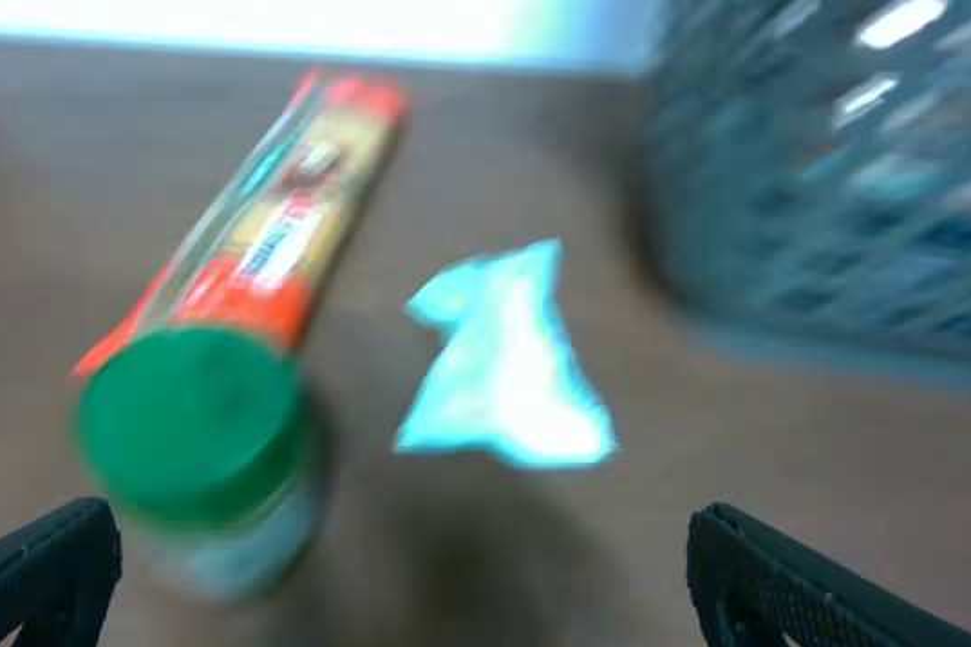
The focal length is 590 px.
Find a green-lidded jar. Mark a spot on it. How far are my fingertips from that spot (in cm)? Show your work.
Where the fingertips would meet: pixel (395, 533), depth ≈ 9.5 cm
Green-lidded jar: pixel (194, 423), depth ≈ 17.2 cm
Ahead = object depth − fingertip depth = 17.2 − 9.5 = 7.7 cm
Right of the fingertips ≈ -6.0 cm
Down from the fingertips ≈ -0.5 cm
Distance = √(ahead² + right² + down²) = √(7.7² + (-6.0)² + (-0.5)²) = 9.8 cm
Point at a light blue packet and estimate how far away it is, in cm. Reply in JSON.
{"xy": [509, 400], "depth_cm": 24.1}
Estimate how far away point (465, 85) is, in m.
0.528
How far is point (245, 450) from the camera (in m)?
0.167
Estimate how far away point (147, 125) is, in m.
0.467
